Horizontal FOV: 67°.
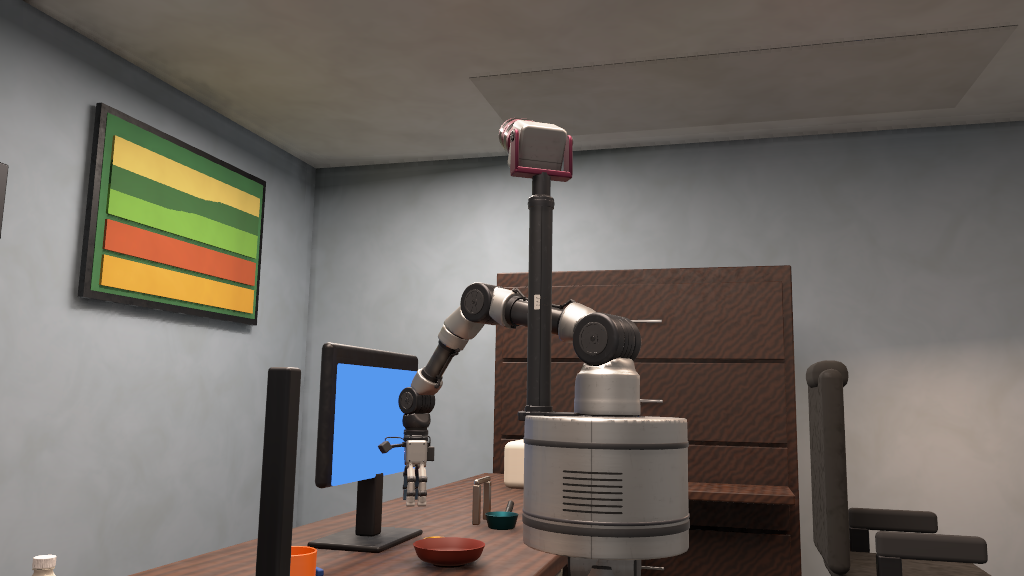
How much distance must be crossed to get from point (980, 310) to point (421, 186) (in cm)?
396.8

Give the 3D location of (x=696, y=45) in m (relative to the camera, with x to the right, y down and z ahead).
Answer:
(0.961, -1.263, 4.055)

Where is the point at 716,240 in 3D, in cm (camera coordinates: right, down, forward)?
(142.7, -33.2, 543.4)

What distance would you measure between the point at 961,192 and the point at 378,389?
441.7 centimetres

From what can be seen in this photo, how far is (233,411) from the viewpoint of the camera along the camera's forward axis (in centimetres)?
523.5

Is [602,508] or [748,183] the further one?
[748,183]

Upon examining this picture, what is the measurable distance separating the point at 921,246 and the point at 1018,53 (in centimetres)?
138.6

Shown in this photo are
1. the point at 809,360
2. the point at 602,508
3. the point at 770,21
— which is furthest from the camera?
the point at 809,360

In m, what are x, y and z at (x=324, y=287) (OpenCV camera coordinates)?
(-1.491, -0.004, 6.190)

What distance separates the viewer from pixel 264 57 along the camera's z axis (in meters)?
4.292

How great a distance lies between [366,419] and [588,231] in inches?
145.12

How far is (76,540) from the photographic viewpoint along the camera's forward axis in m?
3.954

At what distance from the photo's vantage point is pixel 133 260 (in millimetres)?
4280

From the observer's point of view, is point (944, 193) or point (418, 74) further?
point (944, 193)

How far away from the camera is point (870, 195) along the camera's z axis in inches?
205.09

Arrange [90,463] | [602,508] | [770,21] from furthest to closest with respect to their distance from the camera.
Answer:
[90,463]
[770,21]
[602,508]

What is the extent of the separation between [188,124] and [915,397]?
4901mm

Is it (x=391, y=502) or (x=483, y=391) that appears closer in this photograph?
(x=391, y=502)

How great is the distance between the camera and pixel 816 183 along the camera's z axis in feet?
17.427

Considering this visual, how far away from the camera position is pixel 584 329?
167.0 cm

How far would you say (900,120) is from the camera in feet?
16.620

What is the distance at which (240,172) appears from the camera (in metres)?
5.257

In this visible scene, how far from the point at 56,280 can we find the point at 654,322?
3091 millimetres
